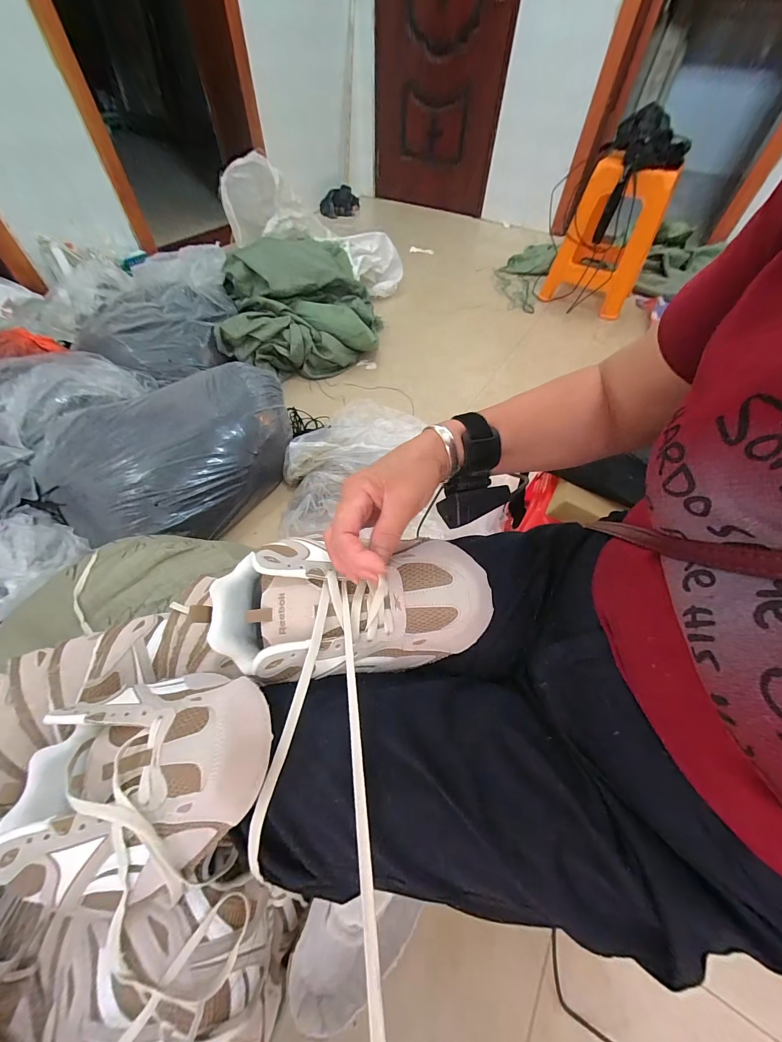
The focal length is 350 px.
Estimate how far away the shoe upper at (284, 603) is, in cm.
31.2
